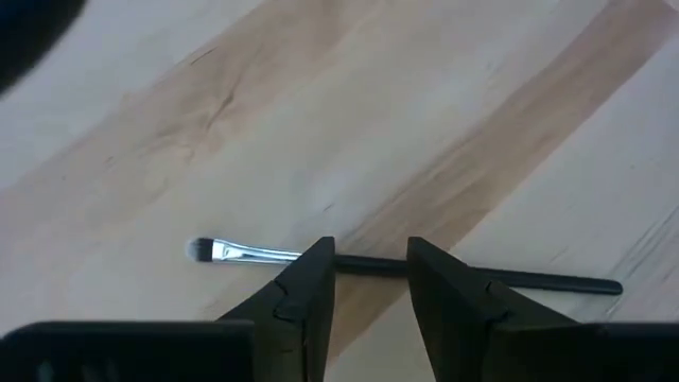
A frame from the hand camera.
Q: Measure the point at x=520, y=29 to the point at x=62, y=132, straight line. (in inches)
A: 7.8 inches
Q: What depth would a depth sensor at the camera report for the point at x=396, y=30, in inches?
A: 5.8 inches
Q: Estimate the camera's range to the point at x=508, y=41. (in inches)
A: 5.8 inches
Q: How far back from the lens is the point at x=449, y=293, in inches?
A: 2.9 inches
Q: Quick one: depth of the point at x=62, y=132, in inches?
A: 5.5 inches
Q: What depth would a depth sensor at the camera report for the point at x=520, y=29, in inches?
A: 5.8 inches
Q: Give the depth of the point at x=198, y=96 relative to the camera. (in inches)
A: 5.6 inches
Q: How far apart, point to point, are the point at x=508, y=41 and the point at x=449, y=293, in inches?
A: 4.9 inches
